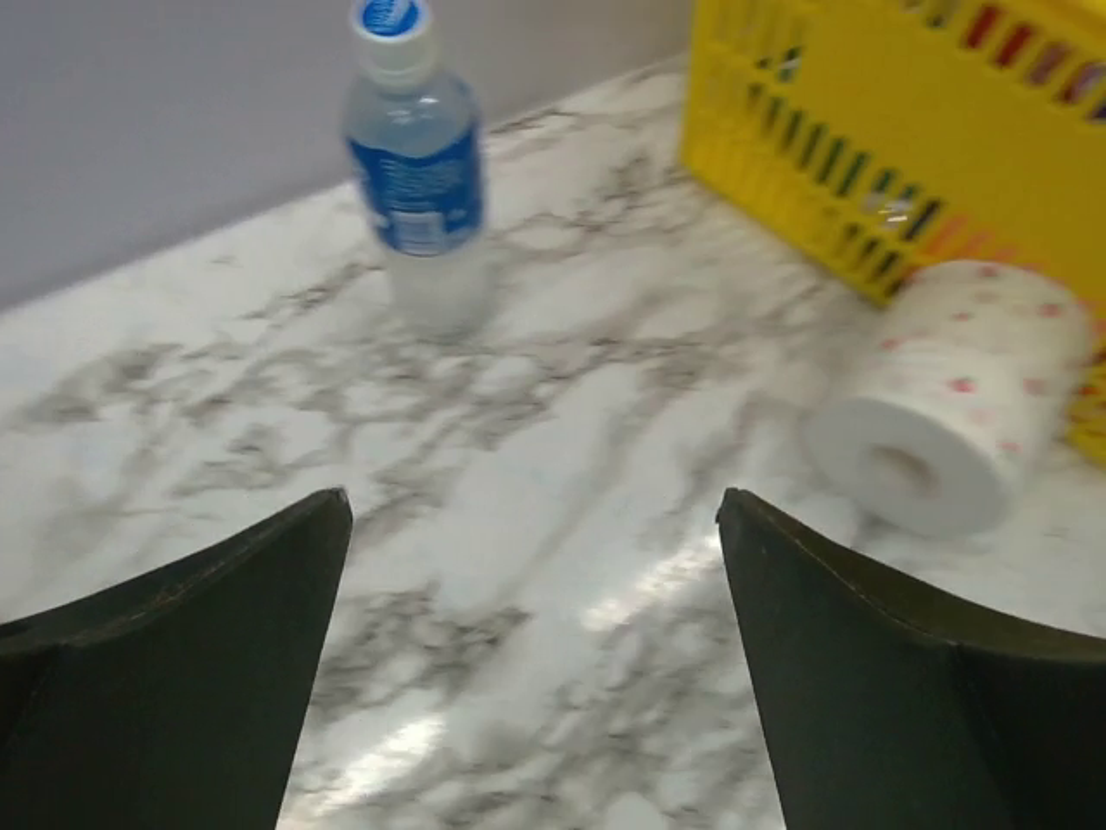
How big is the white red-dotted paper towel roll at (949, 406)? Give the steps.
Actual size ~ 15.5 cm
Endpoints: (874, 512), (1043, 276)
Apparent size = sqrt((1043 - 874)**2 + (512 - 276)**2) = 290 px
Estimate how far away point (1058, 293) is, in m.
0.354
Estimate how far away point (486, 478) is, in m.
0.405
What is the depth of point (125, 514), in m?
0.382
